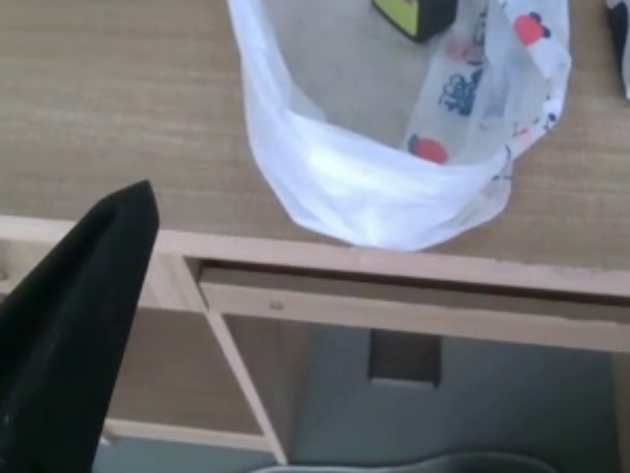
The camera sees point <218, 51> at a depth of 495 mm.
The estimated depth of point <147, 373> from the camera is 991 mm.
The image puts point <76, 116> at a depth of 468 mm.
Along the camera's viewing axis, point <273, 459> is 1045 mm out.
